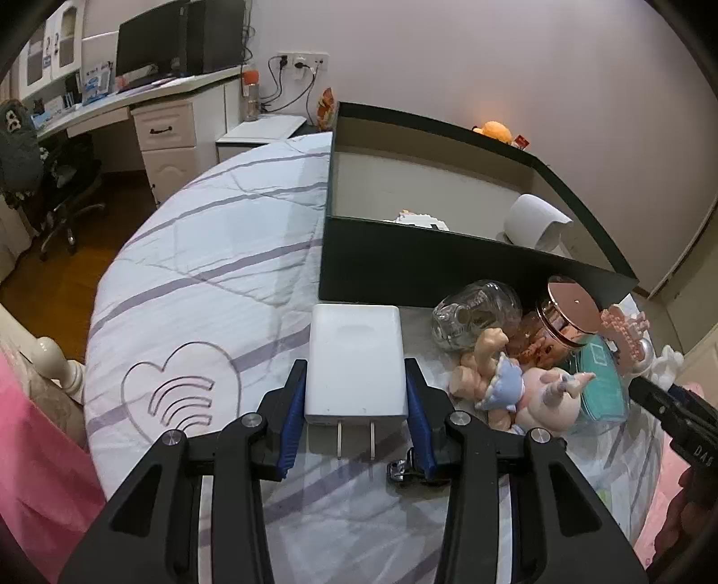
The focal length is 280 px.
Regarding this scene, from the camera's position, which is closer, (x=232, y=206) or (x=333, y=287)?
(x=333, y=287)

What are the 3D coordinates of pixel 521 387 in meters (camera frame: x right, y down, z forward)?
(0.082, 0.044, 0.111)

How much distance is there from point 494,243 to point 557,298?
5.0cm

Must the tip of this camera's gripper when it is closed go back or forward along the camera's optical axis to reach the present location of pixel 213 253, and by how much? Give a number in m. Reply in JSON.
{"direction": "forward", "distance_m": 0.028}

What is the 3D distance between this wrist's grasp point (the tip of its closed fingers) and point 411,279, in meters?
0.053

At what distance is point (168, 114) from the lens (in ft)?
2.162

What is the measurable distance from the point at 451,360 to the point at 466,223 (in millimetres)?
142

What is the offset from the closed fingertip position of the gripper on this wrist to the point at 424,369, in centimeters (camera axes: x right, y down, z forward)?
(3.7, 0.3, 0.4)

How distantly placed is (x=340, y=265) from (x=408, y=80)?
1.308 metres

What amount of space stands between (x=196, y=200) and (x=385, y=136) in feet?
0.711

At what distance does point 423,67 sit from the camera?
2.959ft

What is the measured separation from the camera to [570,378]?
0.332 ft

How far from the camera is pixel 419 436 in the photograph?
7.6cm

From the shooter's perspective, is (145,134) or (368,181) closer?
(368,181)

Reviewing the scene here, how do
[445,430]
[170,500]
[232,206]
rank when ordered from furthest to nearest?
[232,206] → [445,430] → [170,500]

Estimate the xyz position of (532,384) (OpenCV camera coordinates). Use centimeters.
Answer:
(8.8, 4.3, 10.9)

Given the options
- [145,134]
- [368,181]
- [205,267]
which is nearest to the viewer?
[205,267]

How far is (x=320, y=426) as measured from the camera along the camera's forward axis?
0.109m

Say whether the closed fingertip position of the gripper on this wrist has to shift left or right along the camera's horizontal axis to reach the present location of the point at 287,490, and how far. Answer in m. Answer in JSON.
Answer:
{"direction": "left", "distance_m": 0.026}

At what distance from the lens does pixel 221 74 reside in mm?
733

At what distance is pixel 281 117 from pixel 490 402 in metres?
1.416

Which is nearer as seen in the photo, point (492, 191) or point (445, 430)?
point (445, 430)

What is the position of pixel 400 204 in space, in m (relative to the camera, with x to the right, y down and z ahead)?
(0.041, -0.079, 0.226)

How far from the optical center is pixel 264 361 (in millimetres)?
123

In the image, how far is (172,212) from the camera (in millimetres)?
178

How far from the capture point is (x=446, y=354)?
14.2 centimetres

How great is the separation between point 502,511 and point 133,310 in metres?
0.223
